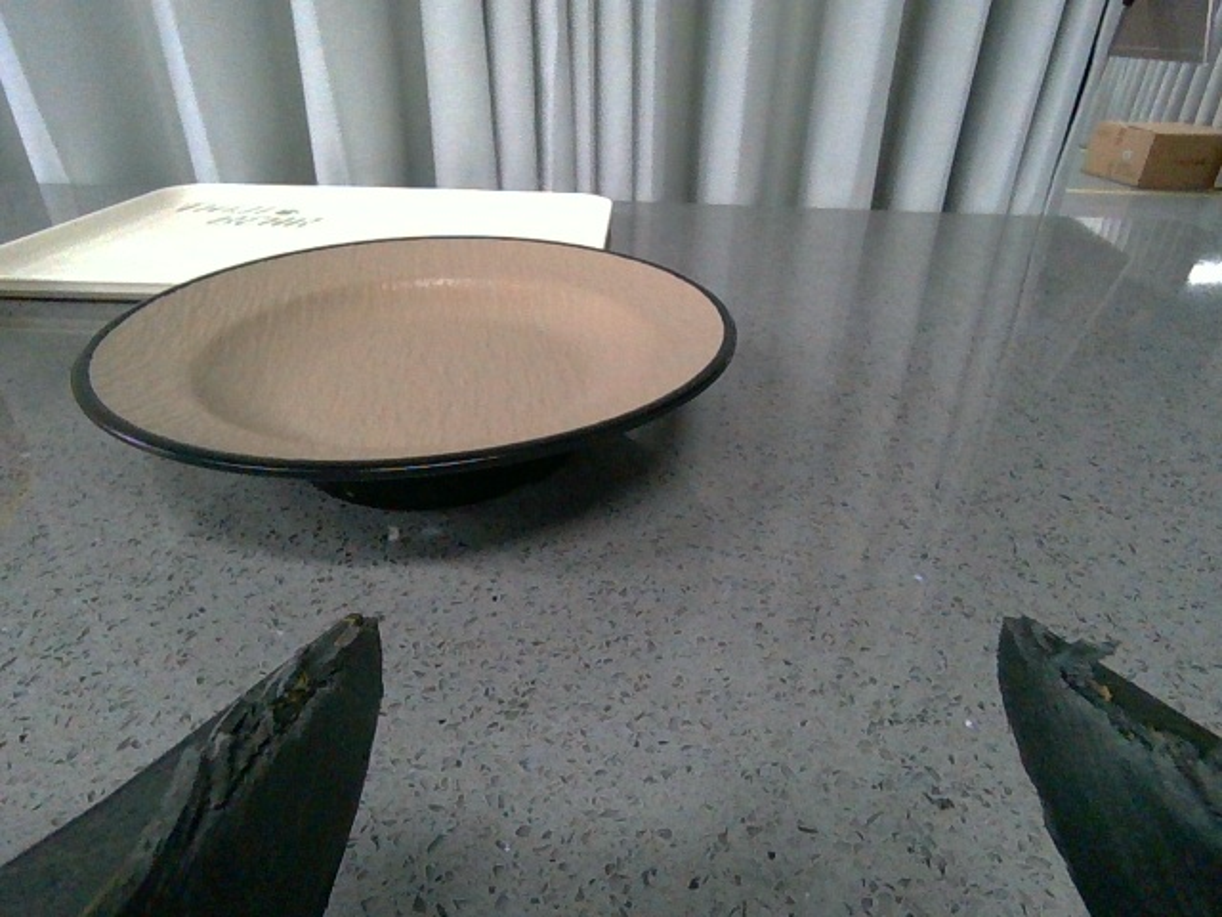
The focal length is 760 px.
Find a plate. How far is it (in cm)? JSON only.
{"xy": [403, 344], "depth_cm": 32.2}
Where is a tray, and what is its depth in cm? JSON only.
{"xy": [285, 228], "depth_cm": 60.4}
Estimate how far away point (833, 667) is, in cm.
19.5
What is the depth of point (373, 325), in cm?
32.8
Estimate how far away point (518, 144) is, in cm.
67.8
